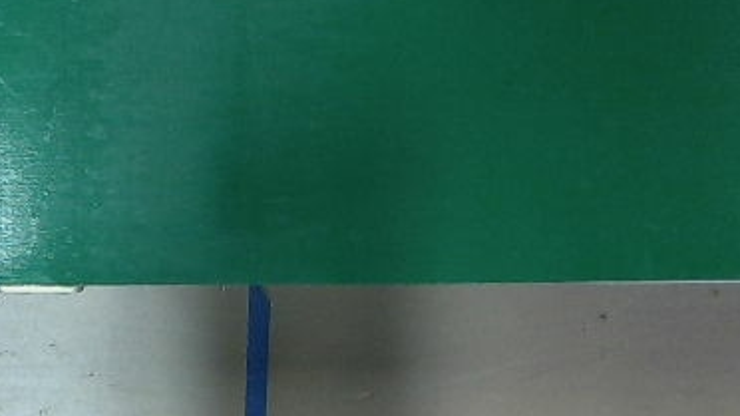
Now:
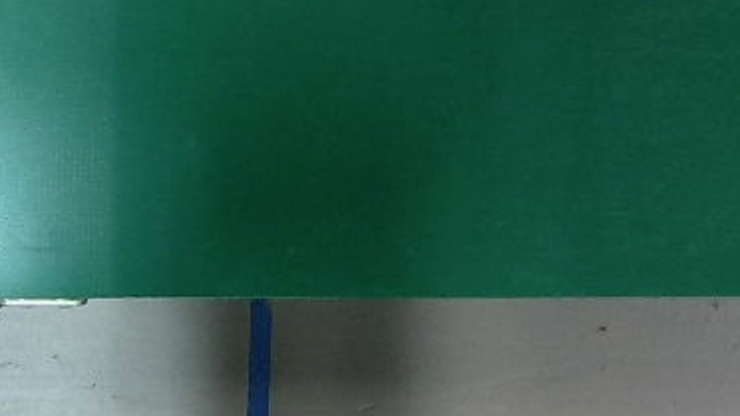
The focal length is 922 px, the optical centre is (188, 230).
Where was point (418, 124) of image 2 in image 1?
[418, 108]
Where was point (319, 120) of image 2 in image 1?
[318, 104]
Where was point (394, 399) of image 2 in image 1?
[393, 387]
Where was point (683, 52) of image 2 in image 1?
[684, 36]
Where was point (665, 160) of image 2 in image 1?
[666, 145]
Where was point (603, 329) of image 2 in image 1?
[603, 317]
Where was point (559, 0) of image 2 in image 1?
out of view
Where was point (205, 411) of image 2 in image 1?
[203, 399]
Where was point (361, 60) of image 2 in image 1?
[360, 44]
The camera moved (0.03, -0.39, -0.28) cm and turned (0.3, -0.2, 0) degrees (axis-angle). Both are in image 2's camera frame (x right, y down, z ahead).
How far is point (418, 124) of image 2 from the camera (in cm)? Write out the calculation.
Same point in image 1: (418, 108)
Lens distortion: small
Without the rotation = (418, 108) rotated by (-0.3, 0.2, 0) degrees = (421, 113)
Parallax in y = 113 − 124 = -11 px
Pixels from centre = 113 − 230 = -117 px
Depth = (focal length × move down − pixels from centre × move ahead) / parallax = (922 × (-0.39) − (-117) × (-0.28)) / (-11) = (-359.58 − 32.76) / (-11) = -392.34 / (-11) = 35.7 cm
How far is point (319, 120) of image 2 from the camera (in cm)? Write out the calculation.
Same point in image 1: (318, 104)
Lens distortion: small
Without the rotation = (318, 104) rotated by (-0.3, 0.2, 0) degrees = (321, 109)
Parallax in y = 109 − 120 = -11 px
Pixels from centre = 109 − 230 = -121 px
Depth = (focal length × move down − pixels from centre × move ahead) / parallax = (922 × (-0.39) − (-121) × (-0.28)) / (-11) = (-359.58 − 33.88) / (-11) = -393.46 / (-11) = 35.8 cm
